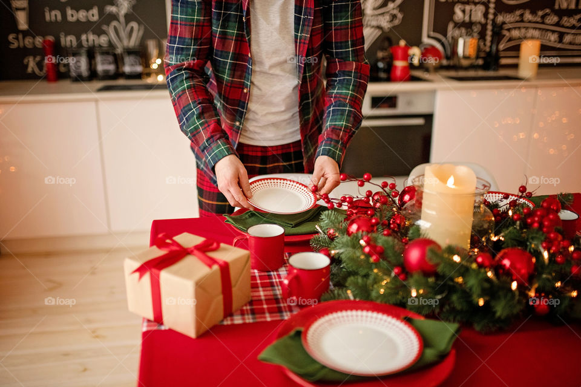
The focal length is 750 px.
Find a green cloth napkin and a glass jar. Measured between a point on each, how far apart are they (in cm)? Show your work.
Green cloth napkin: pixel (322, 373), depth ≈ 123.4 cm
Glass jar: pixel (452, 216), depth ≈ 143.0 cm
Gap across the image ≈ 35.9 cm
Depth gap = 143.0 − 123.4 = 19.6 cm
Distance = √(gap across the image² + depth gap²) = √(35.9² + 19.6²) = 40.9 cm
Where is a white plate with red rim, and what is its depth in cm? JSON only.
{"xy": [362, 342], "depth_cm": 131.2}
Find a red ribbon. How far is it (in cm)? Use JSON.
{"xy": [177, 257], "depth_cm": 142.3}
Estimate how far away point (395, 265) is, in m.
1.43
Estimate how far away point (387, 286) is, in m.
1.40
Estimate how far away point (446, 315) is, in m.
1.40
